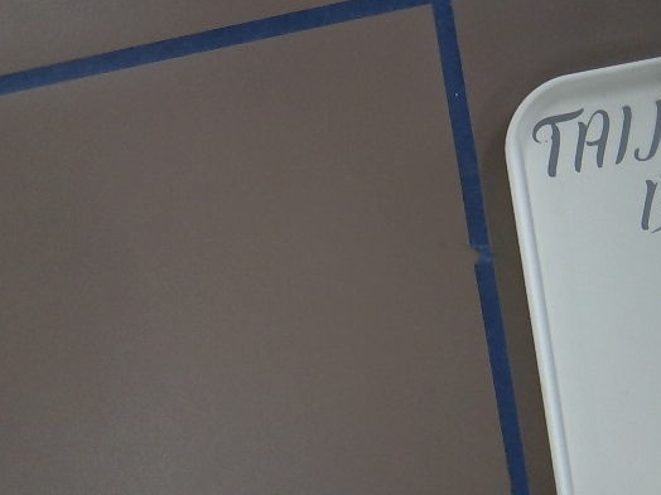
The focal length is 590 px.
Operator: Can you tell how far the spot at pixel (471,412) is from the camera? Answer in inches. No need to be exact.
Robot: 13 inches
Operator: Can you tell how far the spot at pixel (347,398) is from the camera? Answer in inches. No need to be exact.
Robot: 13 inches
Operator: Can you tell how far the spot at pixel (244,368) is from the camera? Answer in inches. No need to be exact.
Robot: 13 inches
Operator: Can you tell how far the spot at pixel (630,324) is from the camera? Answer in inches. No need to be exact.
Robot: 12 inches
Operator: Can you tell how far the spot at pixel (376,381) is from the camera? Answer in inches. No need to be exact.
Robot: 13 inches
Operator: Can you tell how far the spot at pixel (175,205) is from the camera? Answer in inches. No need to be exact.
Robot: 13 inches
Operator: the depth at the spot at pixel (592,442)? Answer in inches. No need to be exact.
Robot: 12 inches
